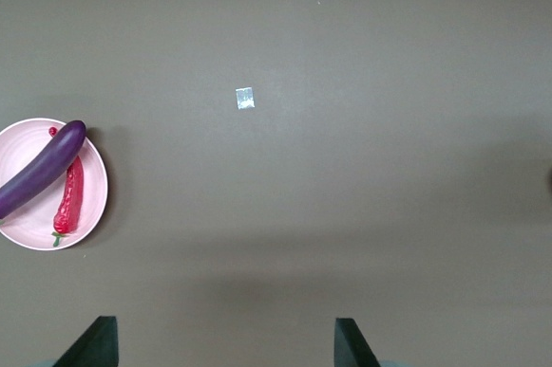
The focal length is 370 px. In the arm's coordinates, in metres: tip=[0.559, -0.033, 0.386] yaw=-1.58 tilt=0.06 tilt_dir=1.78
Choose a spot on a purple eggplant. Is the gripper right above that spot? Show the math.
Purple eggplant: at (63, 148)
Where the gripper would land: (260, 200)
Offset right in the picture ≈ -0.269 m
Offset up in the picture ≈ 0.086 m
Picture right, in the arm's axes = (cos(yaw), sin(yaw)) = (cos(-1.58), sin(-1.58)) = (-0.009, -1.000)
Picture up, in the arm's axes = (-sin(yaw), cos(yaw)) = (1.000, -0.009)
Move = offset right × picture right + offset up × picture up = -0.269 × (-0.009, -1.000) + 0.086 × (1.000, -0.009) = (0.088, 0.268) m
Target = tip + move = (0.559, -0.033) + (0.088, 0.268) = (0.647, 0.235) m
Distance to move = √(0.088² + 0.268²) = 0.282 m
Lined up (within 0.02 m)? 0.282 ≥ 0.02, so no
